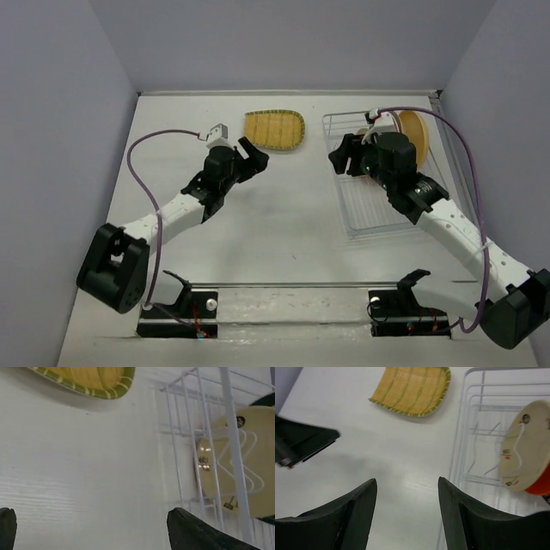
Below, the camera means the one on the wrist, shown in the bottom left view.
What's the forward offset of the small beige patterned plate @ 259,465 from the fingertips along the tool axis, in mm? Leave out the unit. 186
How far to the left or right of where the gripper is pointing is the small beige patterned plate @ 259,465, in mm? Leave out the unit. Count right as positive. +215
